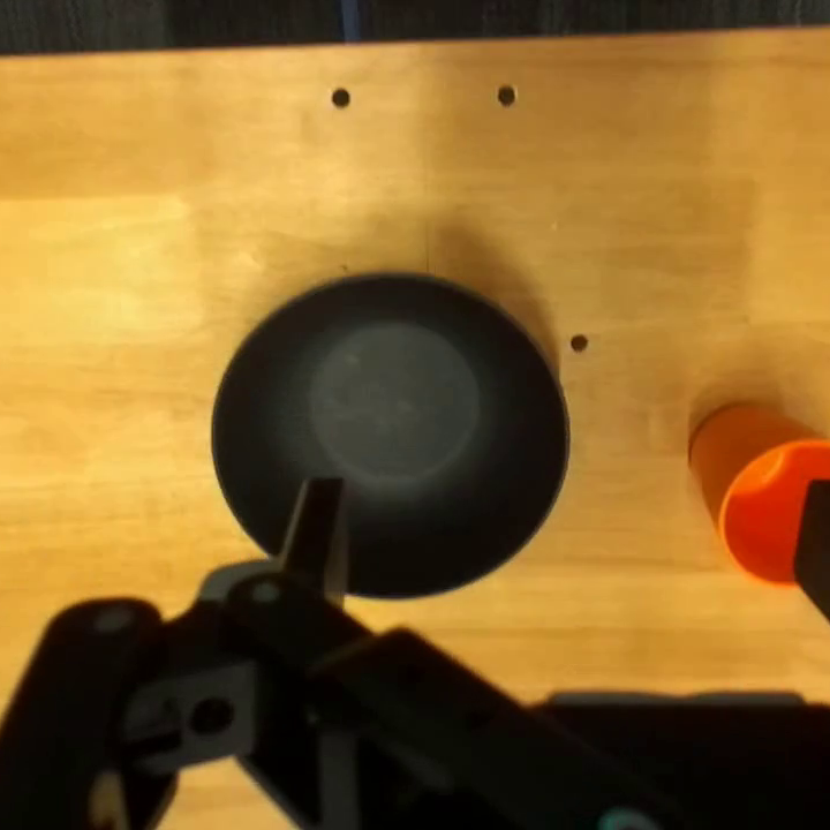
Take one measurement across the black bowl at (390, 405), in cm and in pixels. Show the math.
Physical span ≈ 17.3 cm
Edge pixels: (234, 356), (549, 511)
Span in the image = √((549 - 234)² + (511 - 356)²) = 351 px
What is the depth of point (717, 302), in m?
0.447
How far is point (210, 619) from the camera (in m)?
0.115
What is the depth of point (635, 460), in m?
0.479
